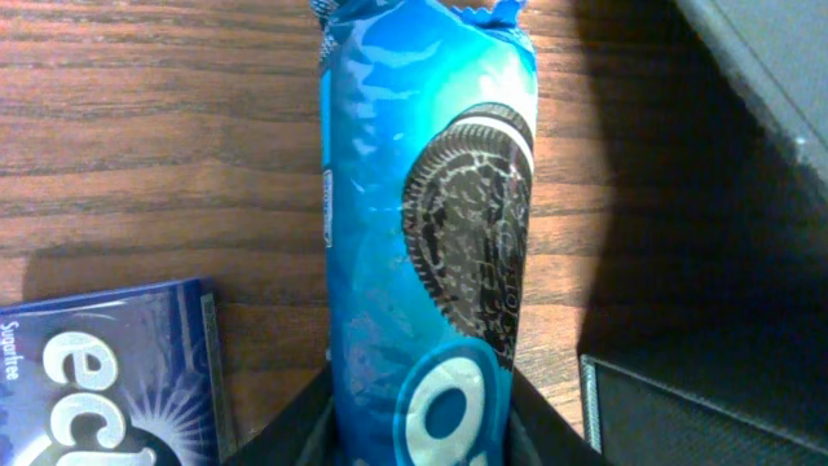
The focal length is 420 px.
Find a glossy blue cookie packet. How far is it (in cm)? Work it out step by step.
Position in the image: (430, 70)
Opposite edges: (325, 237), (527, 226)
Apparent span = sqrt((527 - 325)^2 + (237 - 226)^2) = 202 px
Physical span: about 3.1 cm
Depth = focal length * physical span / apparent span = 420 * 3.1 / 202 = 6.4 cm
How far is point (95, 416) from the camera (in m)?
0.072
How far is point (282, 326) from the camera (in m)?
0.102
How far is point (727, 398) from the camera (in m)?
0.083
